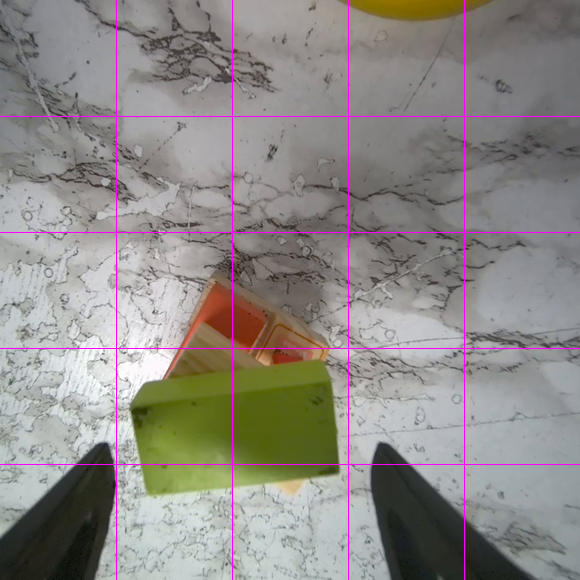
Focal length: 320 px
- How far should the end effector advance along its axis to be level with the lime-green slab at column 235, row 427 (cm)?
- 0.6 centimetres.
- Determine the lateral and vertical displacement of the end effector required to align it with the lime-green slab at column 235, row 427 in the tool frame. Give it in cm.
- Left: 0.2 centimetres / up: 0.7 centimetres.
